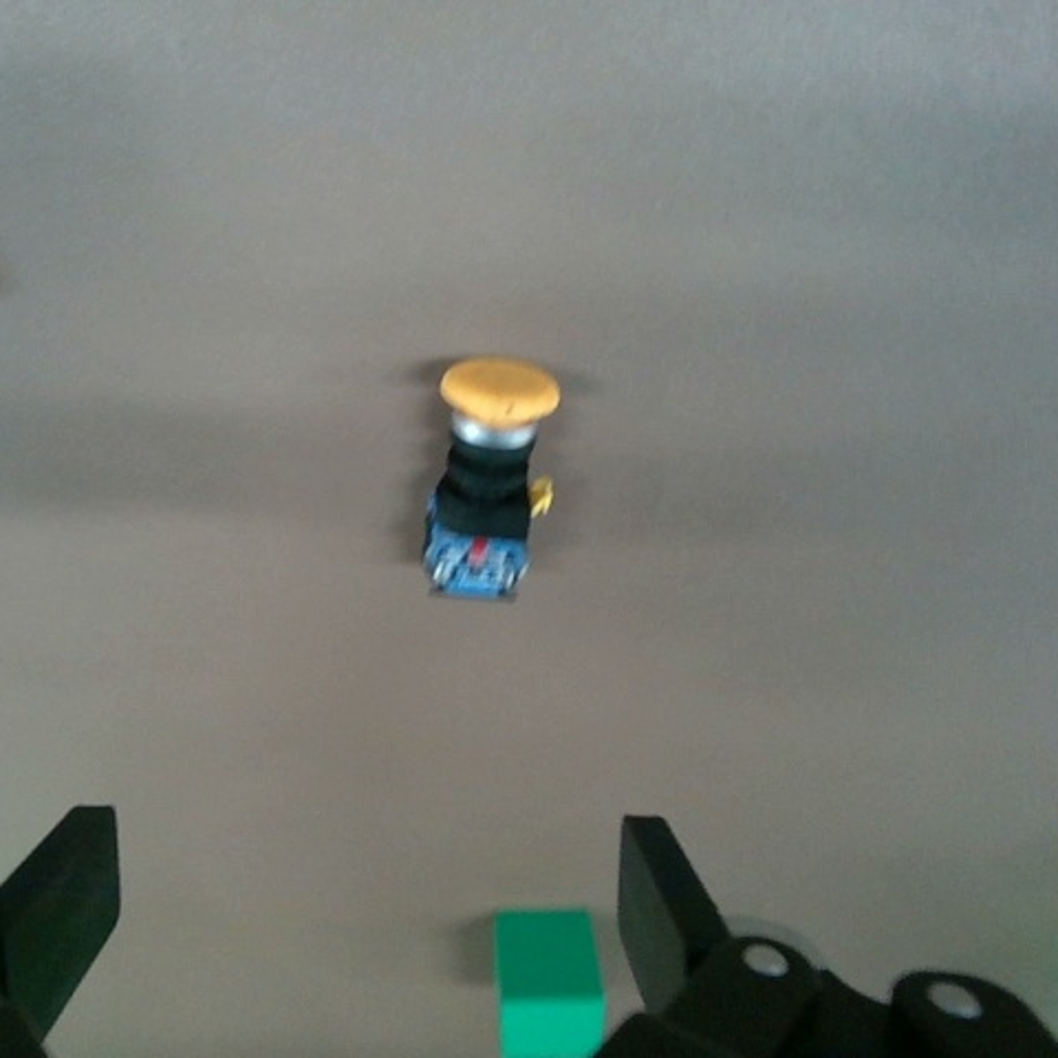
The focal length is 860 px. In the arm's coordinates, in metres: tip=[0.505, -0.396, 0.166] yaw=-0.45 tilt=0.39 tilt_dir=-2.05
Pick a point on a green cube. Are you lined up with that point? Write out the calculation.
Green cube: at (545, 948)
Spot straight below the gripper: (399, 487)
Error right in the picture ≈ 0.065 m
Error up in the picture ≈ -0.244 m
Picture right, in the arm's axes = (cos(yaw), sin(yaw)) = (cos(-0.45), sin(-0.45)) = (0.900, -0.435)
Picture up, in the arm's axes = (-sin(yaw), cos(yaw)) = (0.435, 0.900)
Move = error right × picture right + error up × picture up = 0.065 × (0.900, -0.435) + (-0.244) × (0.435, 0.900) = (-0.048, -0.248) m
New position = tip + move = (0.505, -0.396) + (-0.048, -0.248) = (0.457, -0.644) m
Length of the move = √((-0.048)² + (-0.248)²) = 0.253 m
Lined up (within 0.02 m)? 0.253 ≥ 0.02, so no
